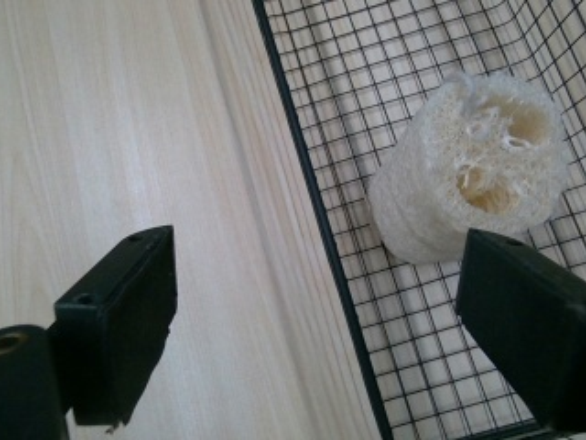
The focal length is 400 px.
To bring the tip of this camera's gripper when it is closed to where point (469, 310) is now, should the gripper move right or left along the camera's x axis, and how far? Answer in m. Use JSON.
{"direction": "right", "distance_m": 0.037}

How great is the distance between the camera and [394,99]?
236mm

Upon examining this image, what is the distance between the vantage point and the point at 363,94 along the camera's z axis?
24.1cm

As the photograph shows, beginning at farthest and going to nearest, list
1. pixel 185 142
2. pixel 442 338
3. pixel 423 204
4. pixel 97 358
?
pixel 185 142 > pixel 442 338 > pixel 423 204 > pixel 97 358

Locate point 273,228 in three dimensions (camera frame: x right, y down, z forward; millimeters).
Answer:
(-11, 5, 230)

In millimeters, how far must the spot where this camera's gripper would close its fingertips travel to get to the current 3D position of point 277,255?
116

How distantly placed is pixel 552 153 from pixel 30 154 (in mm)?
281

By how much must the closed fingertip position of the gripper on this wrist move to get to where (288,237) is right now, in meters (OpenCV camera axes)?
(-0.007, 0.003, 0.116)

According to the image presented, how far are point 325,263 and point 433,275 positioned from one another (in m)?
0.059

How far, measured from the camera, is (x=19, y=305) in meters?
0.230

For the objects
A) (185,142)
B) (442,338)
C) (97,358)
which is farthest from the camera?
(185,142)

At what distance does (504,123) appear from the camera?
0.485 ft

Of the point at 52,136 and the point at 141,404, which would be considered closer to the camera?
the point at 141,404

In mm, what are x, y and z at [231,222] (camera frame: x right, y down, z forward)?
(-36, 2, 232)

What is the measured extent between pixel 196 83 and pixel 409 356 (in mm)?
203

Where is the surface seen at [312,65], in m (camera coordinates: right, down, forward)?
(0.012, -0.095, 0.244)

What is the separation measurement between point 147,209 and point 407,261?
152 mm

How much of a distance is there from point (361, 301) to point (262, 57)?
15.9 centimetres

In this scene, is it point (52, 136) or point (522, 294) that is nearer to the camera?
point (522, 294)

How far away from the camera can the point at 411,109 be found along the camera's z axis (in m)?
0.238

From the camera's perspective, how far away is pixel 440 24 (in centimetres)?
24.5

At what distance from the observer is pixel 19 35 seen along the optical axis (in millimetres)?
262

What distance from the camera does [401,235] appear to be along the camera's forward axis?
18.7 centimetres

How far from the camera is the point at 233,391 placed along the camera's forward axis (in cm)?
21.5

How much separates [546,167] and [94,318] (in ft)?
0.513

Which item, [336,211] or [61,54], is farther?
[61,54]

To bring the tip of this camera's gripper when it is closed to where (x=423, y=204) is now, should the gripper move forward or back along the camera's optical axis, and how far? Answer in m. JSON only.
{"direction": "forward", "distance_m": 0.038}
